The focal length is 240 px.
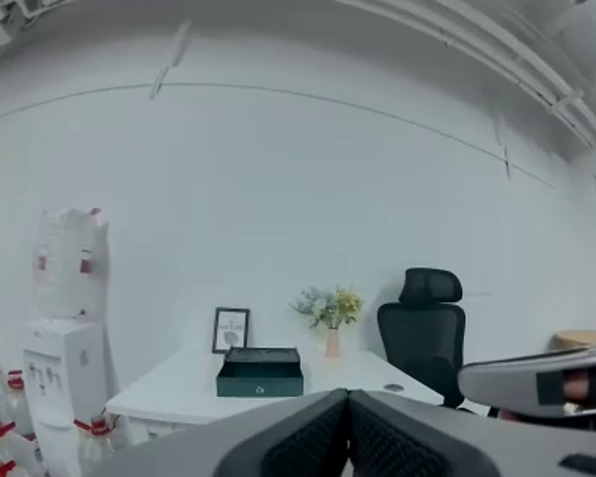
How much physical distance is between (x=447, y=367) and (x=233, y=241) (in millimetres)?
1259

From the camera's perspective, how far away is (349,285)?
115.7 cm

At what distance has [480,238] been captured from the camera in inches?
51.97

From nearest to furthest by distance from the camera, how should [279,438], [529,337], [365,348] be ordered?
[279,438] → [365,348] → [529,337]

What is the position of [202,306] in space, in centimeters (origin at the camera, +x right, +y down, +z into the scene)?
(-45.4, 30.4, 106.3)

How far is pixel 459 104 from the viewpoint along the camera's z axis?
60.76 inches

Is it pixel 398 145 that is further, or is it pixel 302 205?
pixel 398 145

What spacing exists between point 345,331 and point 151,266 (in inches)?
39.18

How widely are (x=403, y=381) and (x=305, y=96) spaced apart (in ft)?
5.019

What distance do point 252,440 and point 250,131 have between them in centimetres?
138.0

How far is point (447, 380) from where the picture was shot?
914mm

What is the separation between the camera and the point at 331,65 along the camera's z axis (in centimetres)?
142.4

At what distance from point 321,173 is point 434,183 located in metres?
0.735

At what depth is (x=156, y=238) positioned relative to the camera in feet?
3.616

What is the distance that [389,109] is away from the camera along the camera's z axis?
4.619 feet

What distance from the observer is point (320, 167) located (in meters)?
1.263

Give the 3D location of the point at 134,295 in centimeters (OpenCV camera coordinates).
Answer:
(-79.2, 24.5, 103.6)

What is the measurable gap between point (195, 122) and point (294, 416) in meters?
1.465

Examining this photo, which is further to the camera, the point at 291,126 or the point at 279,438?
the point at 291,126

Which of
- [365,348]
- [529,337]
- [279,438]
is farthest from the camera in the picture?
[529,337]

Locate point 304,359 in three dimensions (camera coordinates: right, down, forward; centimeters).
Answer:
(1.5, 51.0, 92.2)

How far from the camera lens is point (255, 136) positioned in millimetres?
1256
